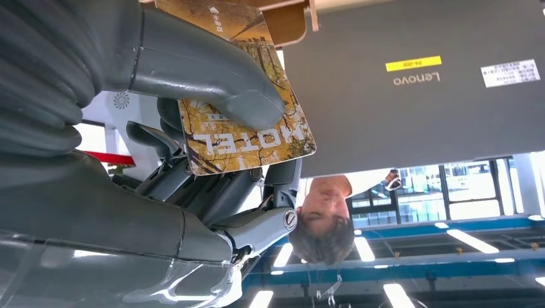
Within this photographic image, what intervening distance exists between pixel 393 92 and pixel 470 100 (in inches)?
3.76

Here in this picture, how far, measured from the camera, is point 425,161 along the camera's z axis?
35.4cm

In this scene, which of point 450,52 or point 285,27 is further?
point 450,52

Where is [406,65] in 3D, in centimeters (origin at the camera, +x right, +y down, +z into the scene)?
(18.5, -12.6, 37.6)

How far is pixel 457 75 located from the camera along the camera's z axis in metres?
0.363

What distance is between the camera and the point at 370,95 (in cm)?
37.9

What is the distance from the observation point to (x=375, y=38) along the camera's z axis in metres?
0.389

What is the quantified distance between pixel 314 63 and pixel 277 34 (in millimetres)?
191

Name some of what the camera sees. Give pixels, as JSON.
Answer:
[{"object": "room key card", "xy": [250, 151]}]

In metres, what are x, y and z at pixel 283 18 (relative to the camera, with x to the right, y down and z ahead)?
(0.009, -0.109, 0.214)

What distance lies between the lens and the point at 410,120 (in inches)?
14.36

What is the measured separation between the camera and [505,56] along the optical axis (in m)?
0.358

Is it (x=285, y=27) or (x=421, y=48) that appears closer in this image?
(x=285, y=27)

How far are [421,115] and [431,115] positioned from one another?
1.2 centimetres

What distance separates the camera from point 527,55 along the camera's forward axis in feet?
1.161

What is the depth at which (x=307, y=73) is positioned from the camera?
40.0 cm

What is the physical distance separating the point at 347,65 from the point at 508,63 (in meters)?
0.203
